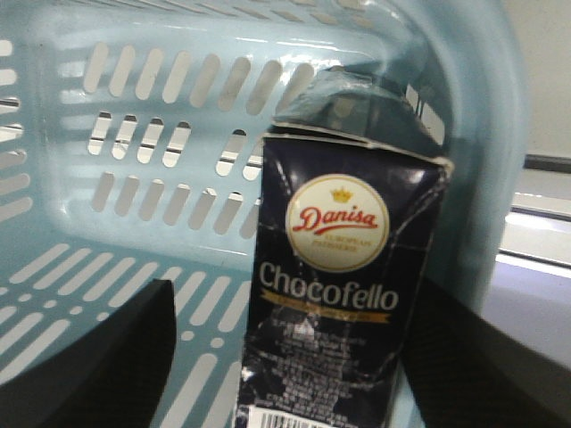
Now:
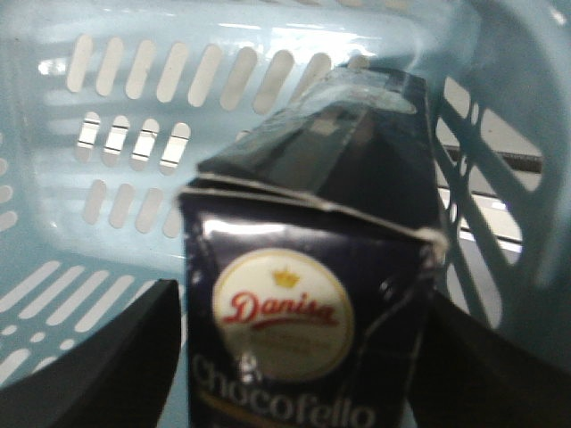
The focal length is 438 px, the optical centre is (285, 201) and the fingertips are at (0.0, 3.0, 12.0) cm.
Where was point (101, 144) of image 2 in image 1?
[111, 138]
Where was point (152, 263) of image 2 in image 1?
[151, 248]
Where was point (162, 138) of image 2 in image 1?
[166, 135]
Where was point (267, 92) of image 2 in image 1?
[258, 96]
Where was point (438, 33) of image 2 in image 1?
[400, 47]
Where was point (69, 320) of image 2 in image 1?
[77, 291]
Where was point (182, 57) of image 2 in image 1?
[186, 64]
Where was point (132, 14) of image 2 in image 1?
[143, 26]
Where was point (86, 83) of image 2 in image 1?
[101, 84]
